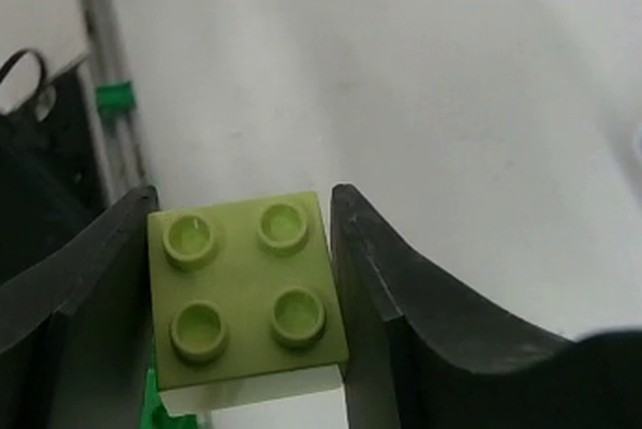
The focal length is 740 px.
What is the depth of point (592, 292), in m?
0.346
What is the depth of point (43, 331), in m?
0.078
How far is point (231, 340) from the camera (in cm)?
11.9
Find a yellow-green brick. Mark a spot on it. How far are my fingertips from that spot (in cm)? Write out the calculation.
Where the fingertips would meet: pixel (248, 202), depth ~ 14.9 cm
Yellow-green brick: pixel (243, 298), depth ~ 12.3 cm
Ahead = object depth - fingertip depth = 12.3 - 14.9 = -2.6 cm
Right of the fingertips ~ 0.0 cm
Down from the fingertips ~ 1.3 cm
Straight-line distance = sqrt(ahead**2 + right**2 + down**2) = sqrt((-2.6)**2 + 0.0**2 + 1.3**2) = 2.9 cm
